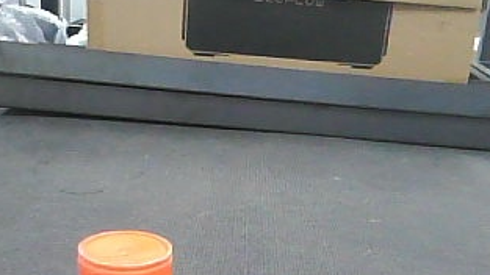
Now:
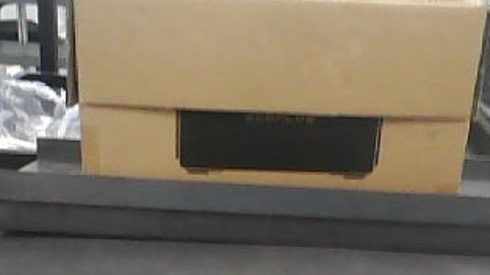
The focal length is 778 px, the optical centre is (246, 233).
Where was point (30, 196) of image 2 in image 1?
[32, 69]
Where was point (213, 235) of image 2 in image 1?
[217, 122]
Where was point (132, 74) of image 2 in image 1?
out of view
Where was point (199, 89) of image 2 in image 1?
out of view
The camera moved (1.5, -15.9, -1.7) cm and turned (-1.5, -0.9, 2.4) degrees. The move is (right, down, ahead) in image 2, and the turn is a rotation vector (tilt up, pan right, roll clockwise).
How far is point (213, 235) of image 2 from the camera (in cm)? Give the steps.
Match in image 1: (217, 122)
Lens distortion: small
Without the rotation = (217, 122) rotated by (1.5, 0.9, -2.4) degrees = (224, 102)
Disparity in y = 102 - 235 = -133 px
Pixels from centre = 102 - 233 = -131 px
Depth = (focal length * move down - pixels from centre * move ahead) / disparity = (778 * (-15.9) - (-131) * (-1.7)) / (-133) = (-12370.2 - 222.7) / (-133) = -12592.9 / (-133) = 94.7 cm
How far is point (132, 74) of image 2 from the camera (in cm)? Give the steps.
Match in image 1: out of view, so can't triangulate
Depth by eye: about 90.7 cm
